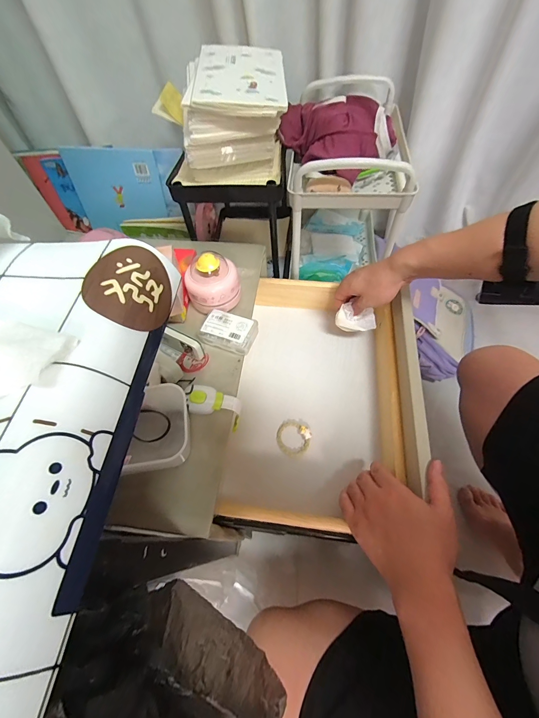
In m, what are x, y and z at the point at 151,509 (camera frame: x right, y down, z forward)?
(-0.132, 0.169, 0.348)

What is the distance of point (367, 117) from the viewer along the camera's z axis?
0.56 m

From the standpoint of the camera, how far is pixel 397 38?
26.31 inches

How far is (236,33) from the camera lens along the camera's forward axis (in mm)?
643

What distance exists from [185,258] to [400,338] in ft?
1.25

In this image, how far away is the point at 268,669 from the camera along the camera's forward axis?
0.20m

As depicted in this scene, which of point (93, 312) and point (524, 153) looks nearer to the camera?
point (93, 312)

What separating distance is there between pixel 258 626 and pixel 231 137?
71.6 cm

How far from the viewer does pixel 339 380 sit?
0.58 m

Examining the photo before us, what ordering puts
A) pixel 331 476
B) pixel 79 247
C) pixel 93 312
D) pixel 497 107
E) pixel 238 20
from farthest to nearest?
pixel 497 107
pixel 238 20
pixel 331 476
pixel 79 247
pixel 93 312

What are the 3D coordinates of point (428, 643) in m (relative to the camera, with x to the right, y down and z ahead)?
(0.139, 0.249, 0.271)

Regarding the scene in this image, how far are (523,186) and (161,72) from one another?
3.242ft

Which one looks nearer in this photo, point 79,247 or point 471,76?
point 79,247

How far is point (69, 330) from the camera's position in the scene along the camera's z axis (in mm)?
138

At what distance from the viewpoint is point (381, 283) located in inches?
18.54

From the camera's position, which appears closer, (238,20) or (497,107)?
(238,20)

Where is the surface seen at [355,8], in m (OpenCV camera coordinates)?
(0.175, -0.715, 0.632)

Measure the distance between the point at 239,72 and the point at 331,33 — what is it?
1.153 feet

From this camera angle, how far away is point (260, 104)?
44.3cm

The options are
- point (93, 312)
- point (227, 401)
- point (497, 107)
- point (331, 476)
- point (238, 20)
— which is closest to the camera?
point (93, 312)

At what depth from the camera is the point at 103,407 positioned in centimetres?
13.2

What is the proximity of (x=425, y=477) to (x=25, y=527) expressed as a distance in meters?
0.40

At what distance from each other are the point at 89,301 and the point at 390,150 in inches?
25.22
